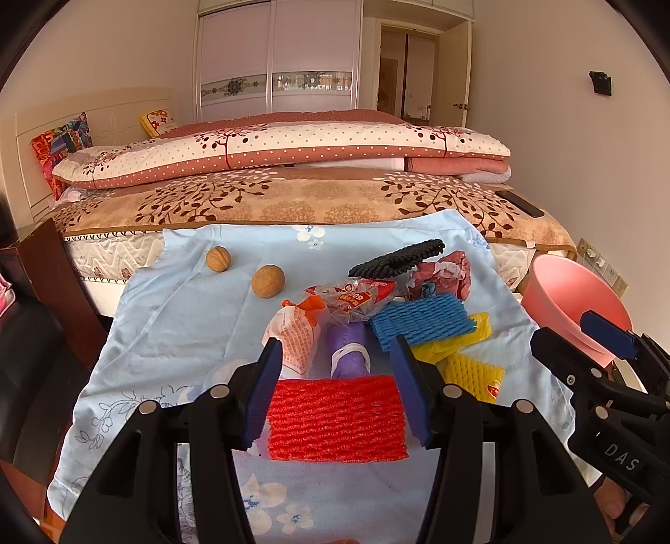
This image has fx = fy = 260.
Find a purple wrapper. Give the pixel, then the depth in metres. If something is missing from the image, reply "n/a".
(349, 347), 0.19 m

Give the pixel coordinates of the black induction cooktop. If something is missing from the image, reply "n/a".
n/a

